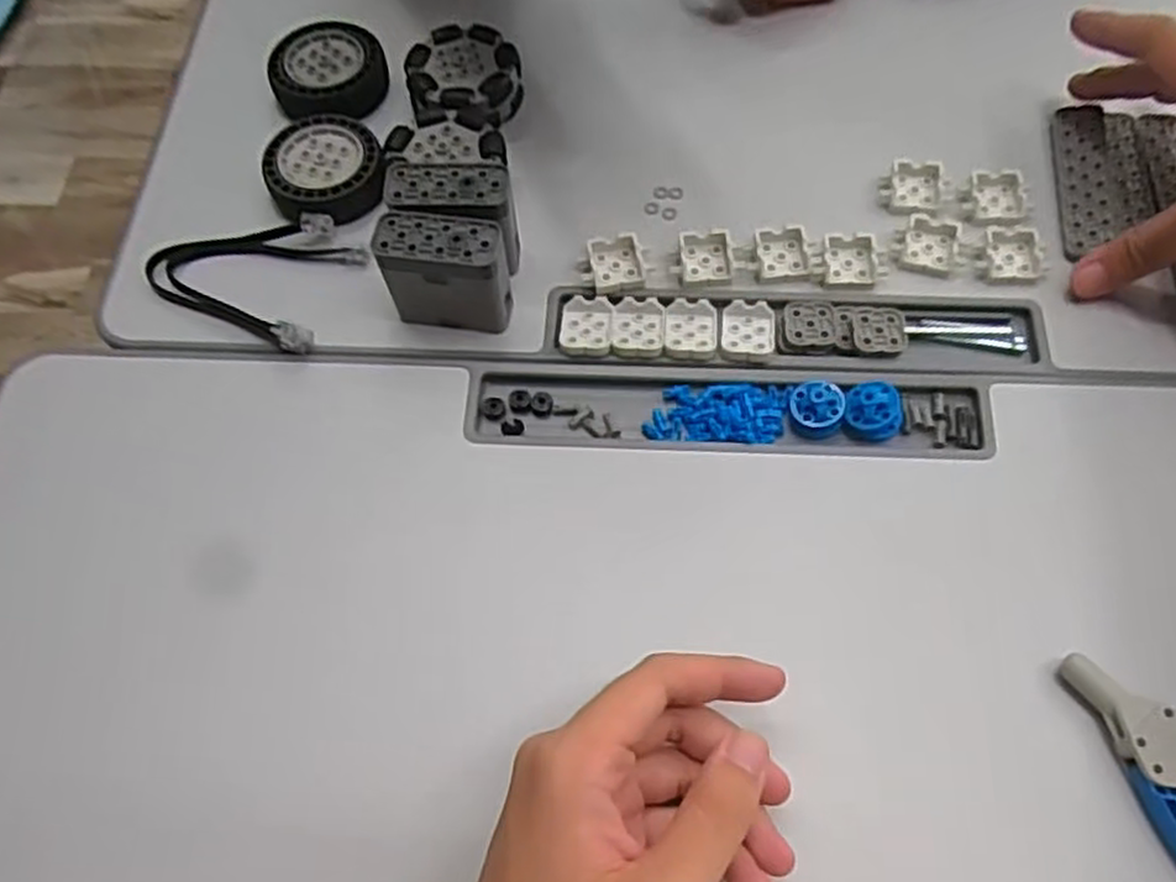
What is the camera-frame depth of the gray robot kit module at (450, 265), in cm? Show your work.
Edges: (379, 271), (509, 271)
True size parallel to the image plane ≈ 6.1 cm
Size in the image = 509 - 379 = 130 px
Focal length ≈ 840 px
Distance from the camera = focal length × true size / size in the image = 840 × 6.1 / 130 = 39.4 cm
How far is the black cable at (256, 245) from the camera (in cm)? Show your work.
Edges: (144, 266), (365, 266)
True size parallel to the image plane ≈ 11.0 cm
Size in the image = 365 - 144 = 221 px
Distance from the camera = focal length × true size / size in the image = 840 × 11.0 / 221 = 41.8 cm
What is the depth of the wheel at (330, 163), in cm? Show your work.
Edges: (261, 169), (385, 169)
True size parallel to the image plane ≈ 6.4 cm
Size in the image = 385 - 261 = 124 px
Distance from the camera = focal length × true size / size in the image = 840 × 6.4 / 124 = 43.4 cm
